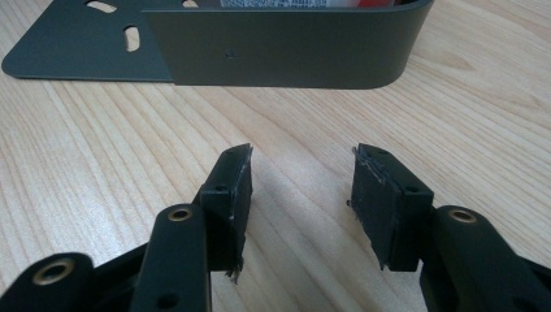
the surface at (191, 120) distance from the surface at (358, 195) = 8.4 centimeters
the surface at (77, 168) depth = 12.3 centimeters
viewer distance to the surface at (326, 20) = 11.0 centimeters
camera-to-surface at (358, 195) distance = 8.9 centimeters
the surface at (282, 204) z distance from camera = 11.0 centimeters
